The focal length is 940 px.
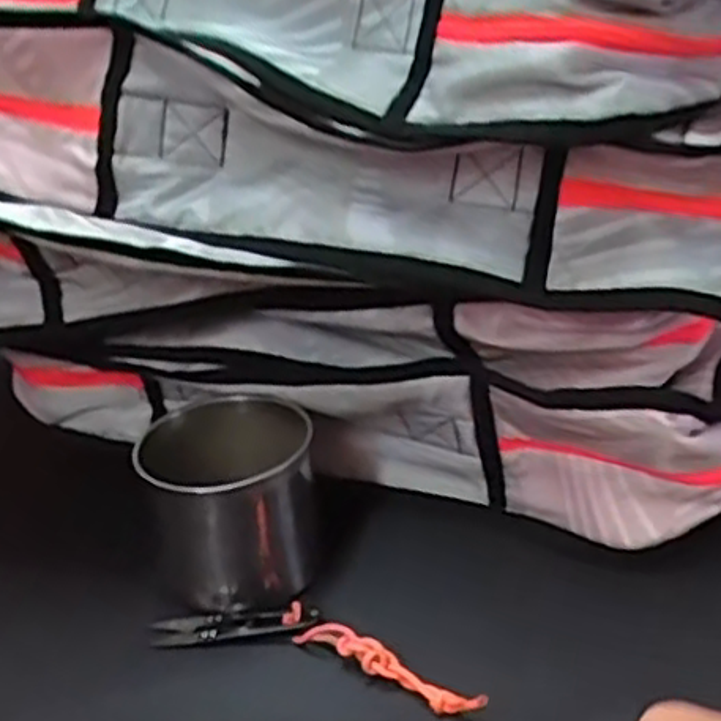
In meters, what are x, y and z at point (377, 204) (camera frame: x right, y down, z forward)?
(0.009, -0.083, 0.506)

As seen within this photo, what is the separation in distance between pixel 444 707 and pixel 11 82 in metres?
0.419

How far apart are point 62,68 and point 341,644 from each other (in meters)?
0.351

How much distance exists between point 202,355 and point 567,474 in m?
0.238

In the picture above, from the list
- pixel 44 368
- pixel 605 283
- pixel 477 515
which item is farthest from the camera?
pixel 44 368

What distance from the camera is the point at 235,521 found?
0.536 m

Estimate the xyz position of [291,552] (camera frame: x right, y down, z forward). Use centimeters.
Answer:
(-4.1, 11.4, 55.5)

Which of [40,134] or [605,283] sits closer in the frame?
[605,283]

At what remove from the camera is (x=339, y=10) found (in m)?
0.525

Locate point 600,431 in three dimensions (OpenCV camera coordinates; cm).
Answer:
(12.8, 3.8, 50.4)

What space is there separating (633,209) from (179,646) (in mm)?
341

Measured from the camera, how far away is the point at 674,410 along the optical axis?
490 mm

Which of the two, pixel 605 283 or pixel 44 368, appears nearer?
pixel 605 283

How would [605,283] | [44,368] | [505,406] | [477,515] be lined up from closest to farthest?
[605,283]
[505,406]
[477,515]
[44,368]

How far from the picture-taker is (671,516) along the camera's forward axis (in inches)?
20.55

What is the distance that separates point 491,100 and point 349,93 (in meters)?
0.082

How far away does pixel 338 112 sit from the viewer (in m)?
0.502

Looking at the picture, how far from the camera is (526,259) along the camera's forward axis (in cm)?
49.3

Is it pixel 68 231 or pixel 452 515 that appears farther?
pixel 452 515

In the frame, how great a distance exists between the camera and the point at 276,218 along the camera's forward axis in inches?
20.40

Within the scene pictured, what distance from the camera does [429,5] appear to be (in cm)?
47.7

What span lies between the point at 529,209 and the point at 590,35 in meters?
0.090

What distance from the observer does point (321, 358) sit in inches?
24.20
